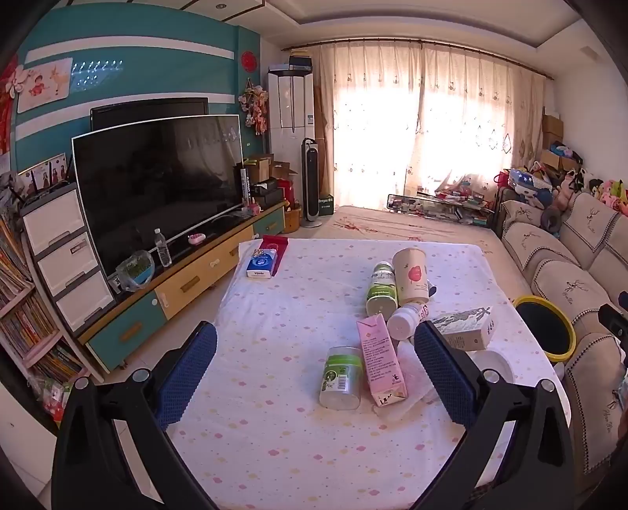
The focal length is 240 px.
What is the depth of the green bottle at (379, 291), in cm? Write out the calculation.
Physical size: about 4.9 cm
Edges: (367, 291), (397, 291)
Size in the image = 397 - 367 = 30 px
Distance = focal length * physical size / size in the image = 240 * 4.9 / 30 = 39.2 cm
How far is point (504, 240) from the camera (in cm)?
172.3
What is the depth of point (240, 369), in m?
0.313
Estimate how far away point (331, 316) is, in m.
0.413
